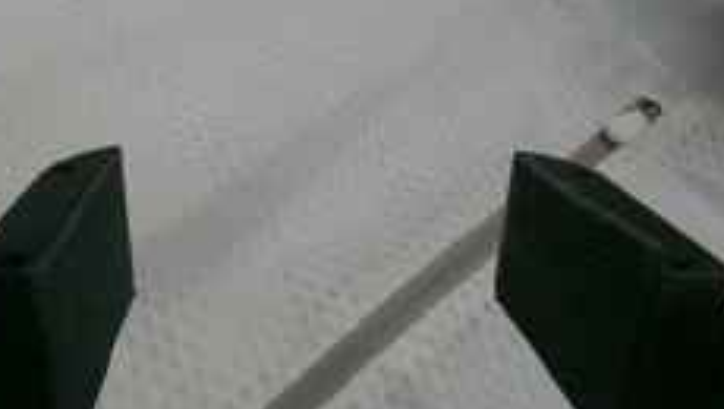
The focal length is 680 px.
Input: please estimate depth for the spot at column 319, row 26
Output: 261 mm
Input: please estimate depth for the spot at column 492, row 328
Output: 219 mm
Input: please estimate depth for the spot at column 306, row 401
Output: 186 mm
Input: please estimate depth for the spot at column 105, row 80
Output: 215 mm
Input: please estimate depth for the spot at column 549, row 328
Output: 103 mm
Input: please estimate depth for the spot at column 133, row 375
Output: 173 mm
